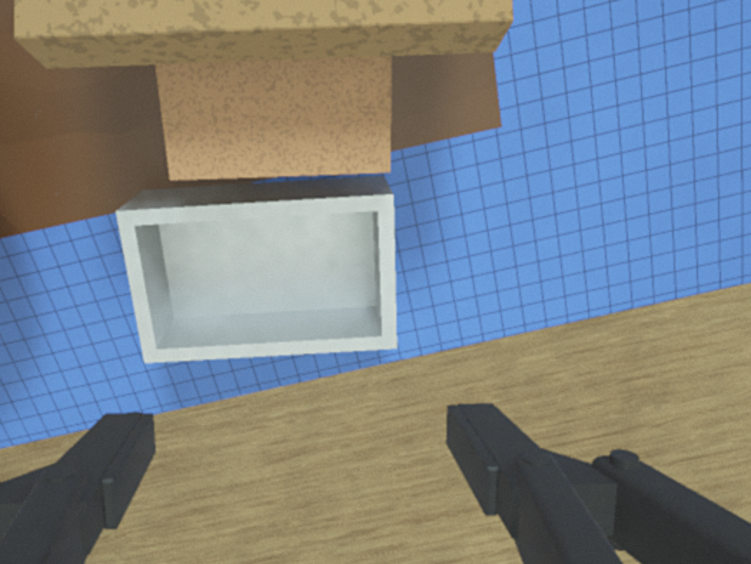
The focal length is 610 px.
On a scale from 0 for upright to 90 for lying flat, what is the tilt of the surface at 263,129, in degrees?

90°.

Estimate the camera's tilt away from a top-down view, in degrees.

21°.

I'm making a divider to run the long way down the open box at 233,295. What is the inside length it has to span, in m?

0.109m.

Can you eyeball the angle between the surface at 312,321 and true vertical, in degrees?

0°.

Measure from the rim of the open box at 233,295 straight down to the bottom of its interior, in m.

0.037m.

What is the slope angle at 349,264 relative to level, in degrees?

0°.

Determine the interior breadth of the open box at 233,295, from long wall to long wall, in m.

0.062m.

